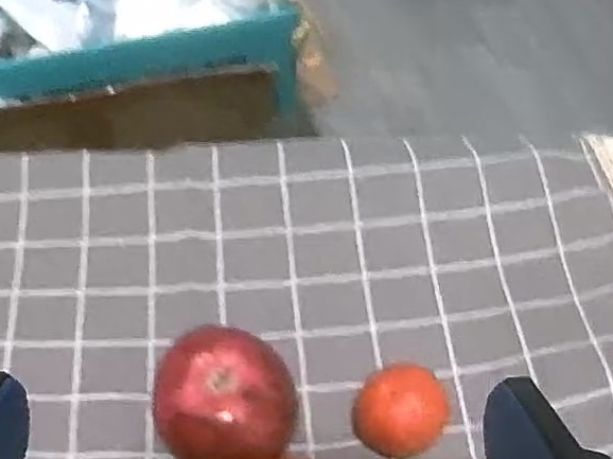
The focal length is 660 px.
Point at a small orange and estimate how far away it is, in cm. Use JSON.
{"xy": [398, 409], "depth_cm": 28.1}
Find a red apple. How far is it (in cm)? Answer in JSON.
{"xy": [226, 402], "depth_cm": 26.8}
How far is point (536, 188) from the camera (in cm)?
37.9
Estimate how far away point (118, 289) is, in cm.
36.5
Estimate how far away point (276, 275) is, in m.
0.370
